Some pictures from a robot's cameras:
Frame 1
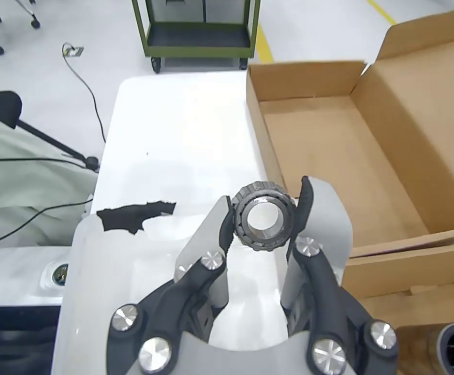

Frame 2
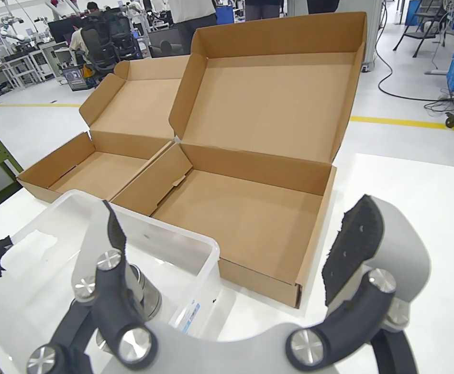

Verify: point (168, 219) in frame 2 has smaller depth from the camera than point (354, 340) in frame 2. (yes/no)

no

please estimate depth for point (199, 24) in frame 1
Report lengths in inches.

60.2 inches

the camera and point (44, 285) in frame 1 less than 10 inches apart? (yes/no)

no

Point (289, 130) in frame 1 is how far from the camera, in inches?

15.0 inches

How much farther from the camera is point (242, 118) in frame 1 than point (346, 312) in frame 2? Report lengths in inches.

13.3 inches

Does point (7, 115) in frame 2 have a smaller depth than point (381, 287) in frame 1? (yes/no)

no

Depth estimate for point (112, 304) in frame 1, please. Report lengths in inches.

10.0 inches

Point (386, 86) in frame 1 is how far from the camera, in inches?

13.5 inches

